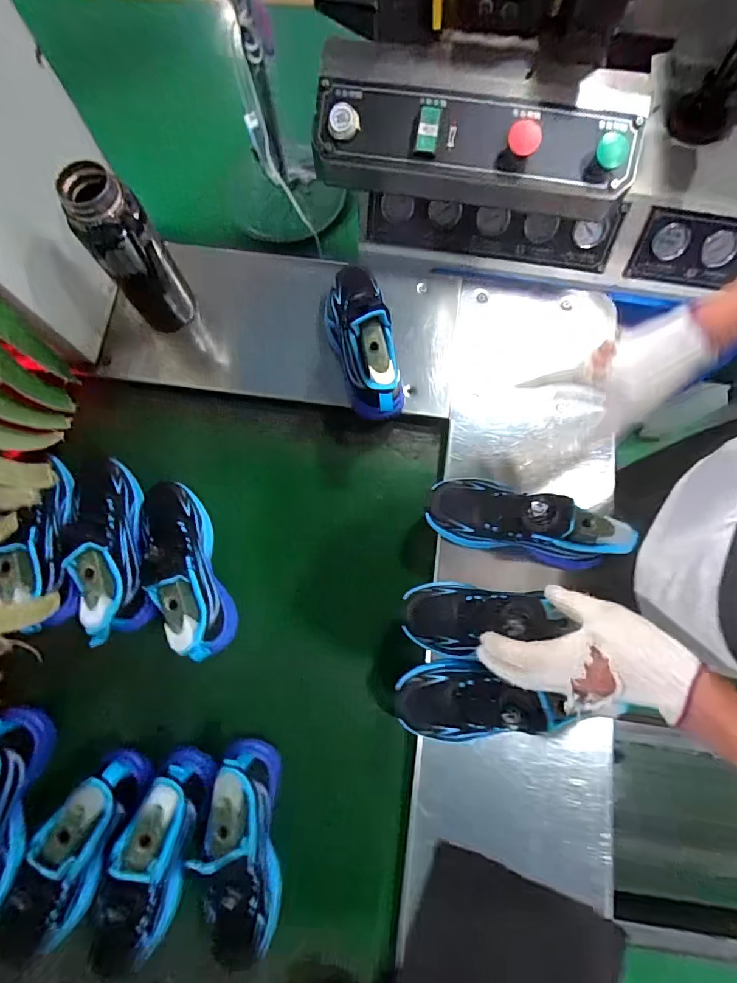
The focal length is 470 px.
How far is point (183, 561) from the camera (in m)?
0.57
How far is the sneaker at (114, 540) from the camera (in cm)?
60.0
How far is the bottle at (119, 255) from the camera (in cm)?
62.0
